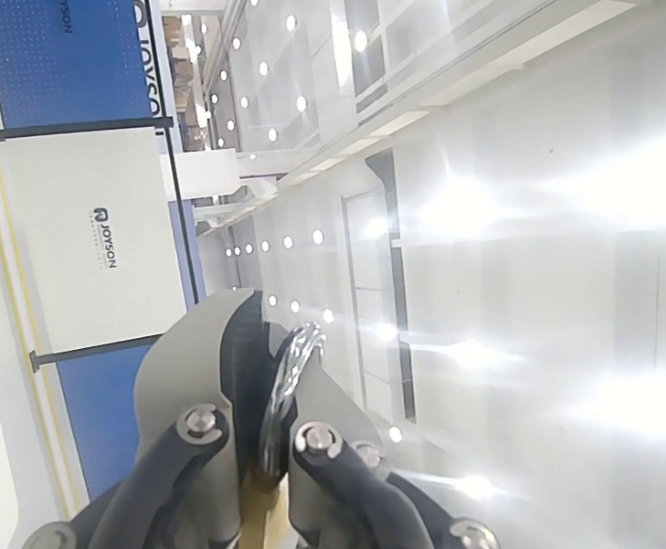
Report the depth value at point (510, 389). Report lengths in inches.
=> 178.2 inches
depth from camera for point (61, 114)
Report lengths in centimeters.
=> 264.9 centimeters
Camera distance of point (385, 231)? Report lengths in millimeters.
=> 5961 millimeters
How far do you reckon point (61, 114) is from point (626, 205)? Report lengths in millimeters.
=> 3910 millimeters
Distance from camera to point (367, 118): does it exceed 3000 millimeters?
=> yes
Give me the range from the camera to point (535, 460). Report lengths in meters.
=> 4.359 meters
